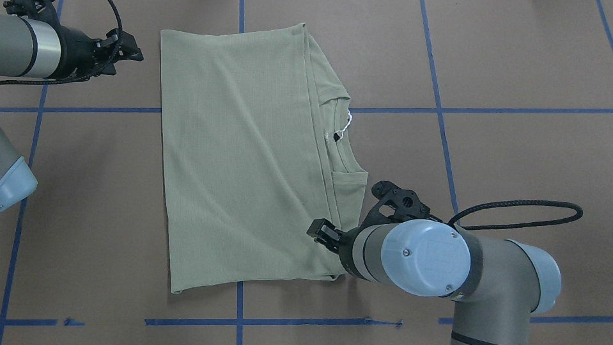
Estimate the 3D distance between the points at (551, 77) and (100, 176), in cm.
94.2
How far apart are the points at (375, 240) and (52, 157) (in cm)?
63.1
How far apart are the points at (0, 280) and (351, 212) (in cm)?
63.2
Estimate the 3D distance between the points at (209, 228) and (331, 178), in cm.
24.6
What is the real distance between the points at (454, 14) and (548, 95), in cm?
25.8
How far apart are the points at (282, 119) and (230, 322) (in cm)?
39.3
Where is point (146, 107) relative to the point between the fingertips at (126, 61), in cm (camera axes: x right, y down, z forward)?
0.3, 6.2, 12.6
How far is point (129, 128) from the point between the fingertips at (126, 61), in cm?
15.8
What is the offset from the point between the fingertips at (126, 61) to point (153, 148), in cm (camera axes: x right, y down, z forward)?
2.5, 14.6, 9.3
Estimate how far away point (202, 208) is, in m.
0.802
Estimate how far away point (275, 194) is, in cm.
82.9
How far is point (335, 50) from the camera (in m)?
0.950
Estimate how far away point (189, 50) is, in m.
0.925
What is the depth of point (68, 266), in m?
0.789
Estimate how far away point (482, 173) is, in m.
0.857
